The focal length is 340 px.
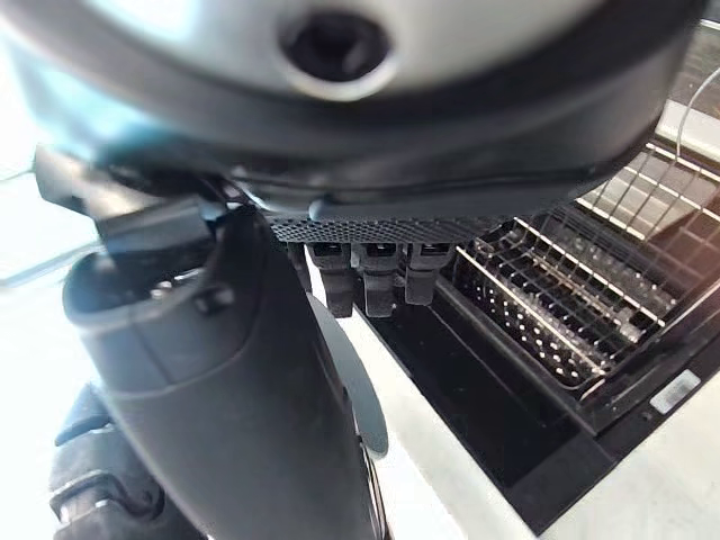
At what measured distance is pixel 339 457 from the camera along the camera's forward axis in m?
0.080

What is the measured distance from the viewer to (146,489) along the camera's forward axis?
0.474 ft

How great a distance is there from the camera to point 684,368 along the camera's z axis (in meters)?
0.328

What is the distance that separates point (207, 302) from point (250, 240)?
0.015 m

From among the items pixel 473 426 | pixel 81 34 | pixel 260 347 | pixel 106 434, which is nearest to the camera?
pixel 81 34

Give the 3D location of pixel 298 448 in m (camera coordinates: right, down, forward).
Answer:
(-0.013, 0.035, 0.071)

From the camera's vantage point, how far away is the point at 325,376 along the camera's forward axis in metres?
0.076

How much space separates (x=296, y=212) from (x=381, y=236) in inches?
1.28

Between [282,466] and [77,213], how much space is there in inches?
2.36

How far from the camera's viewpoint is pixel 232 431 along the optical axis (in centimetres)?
6.4

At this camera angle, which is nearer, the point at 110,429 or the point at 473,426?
the point at 110,429

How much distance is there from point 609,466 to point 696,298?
235 mm

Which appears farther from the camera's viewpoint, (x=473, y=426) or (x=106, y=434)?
(x=473, y=426)

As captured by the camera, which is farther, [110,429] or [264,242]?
[110,429]

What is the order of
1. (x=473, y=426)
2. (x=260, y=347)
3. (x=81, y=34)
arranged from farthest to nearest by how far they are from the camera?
(x=473, y=426), (x=260, y=347), (x=81, y=34)

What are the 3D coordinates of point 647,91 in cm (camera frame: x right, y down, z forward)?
(4.0, -2.6, 4.6)

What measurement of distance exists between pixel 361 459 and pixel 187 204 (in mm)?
76

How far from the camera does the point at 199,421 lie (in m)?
0.062

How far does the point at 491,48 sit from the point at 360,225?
1.86 inches

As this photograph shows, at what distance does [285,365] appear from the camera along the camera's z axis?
0.067 meters

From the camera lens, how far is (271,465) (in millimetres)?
69

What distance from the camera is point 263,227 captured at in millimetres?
69

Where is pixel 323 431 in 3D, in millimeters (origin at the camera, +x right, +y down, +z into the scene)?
(-8, 33, 75)
